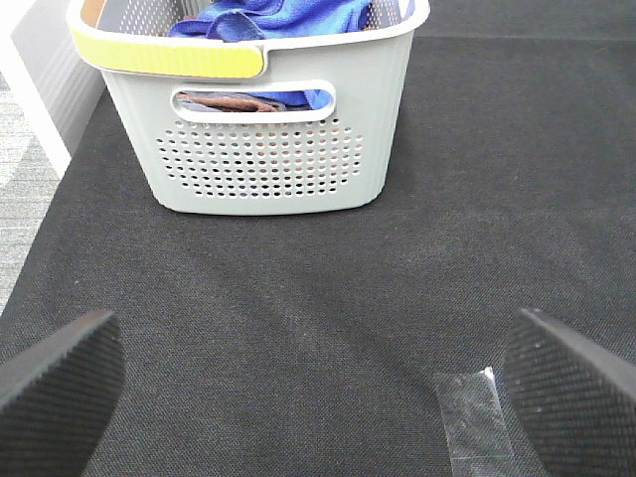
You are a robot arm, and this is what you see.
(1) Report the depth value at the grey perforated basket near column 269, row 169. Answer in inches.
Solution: Approximately 16.9 inches.
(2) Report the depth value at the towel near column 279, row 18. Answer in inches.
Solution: Approximately 21.2 inches.
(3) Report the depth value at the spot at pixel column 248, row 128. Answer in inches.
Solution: Approximately 15.3 inches.
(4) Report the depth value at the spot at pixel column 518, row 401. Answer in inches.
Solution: Approximately 4.6 inches.
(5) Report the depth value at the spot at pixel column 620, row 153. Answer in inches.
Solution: Approximately 21.1 inches.
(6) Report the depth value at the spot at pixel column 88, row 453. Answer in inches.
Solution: Approximately 4.1 inches.
